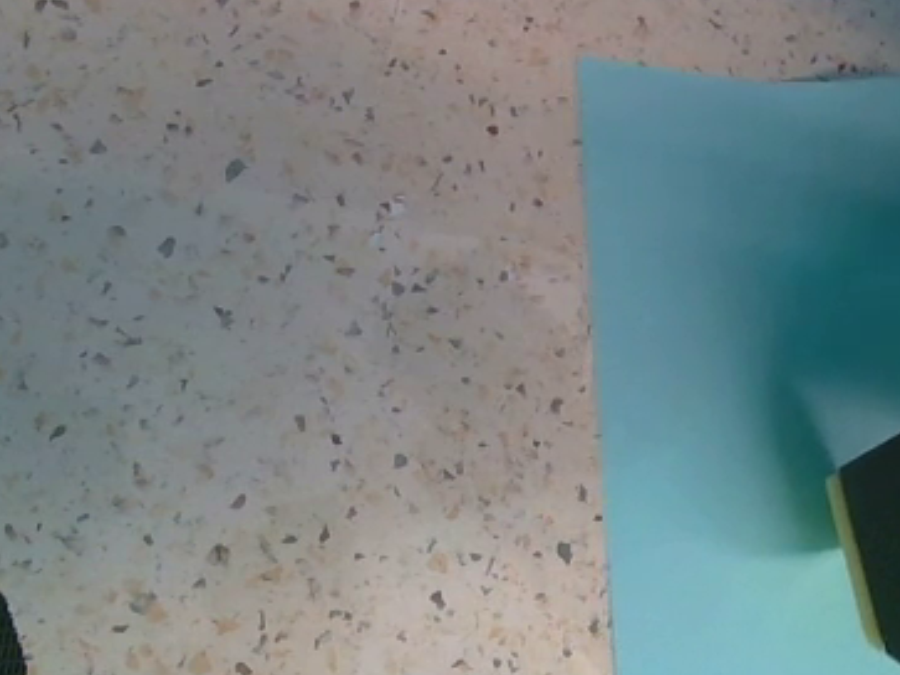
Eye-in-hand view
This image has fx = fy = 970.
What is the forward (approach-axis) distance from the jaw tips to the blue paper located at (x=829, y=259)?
around 14.3 centimeters
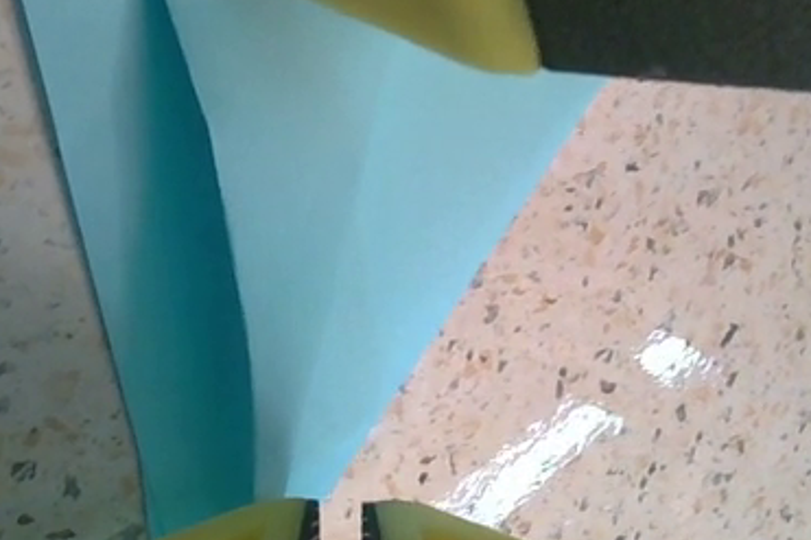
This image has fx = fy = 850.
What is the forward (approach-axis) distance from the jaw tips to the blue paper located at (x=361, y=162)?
around 3.1 centimeters
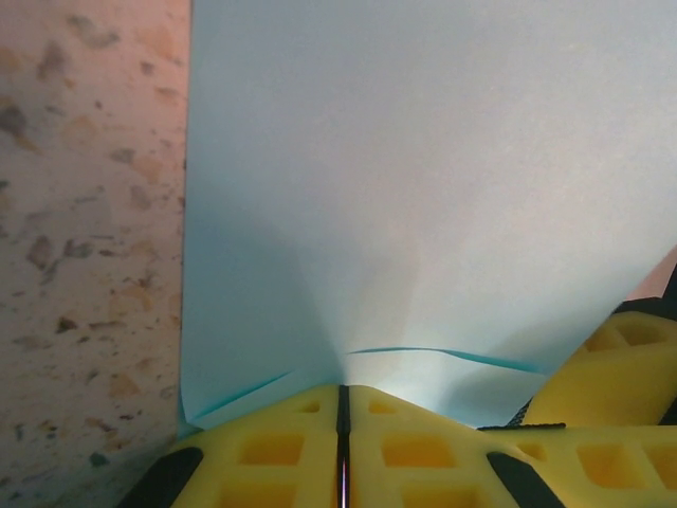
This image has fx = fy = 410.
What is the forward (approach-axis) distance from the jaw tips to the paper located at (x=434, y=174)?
around 1.0 centimeters
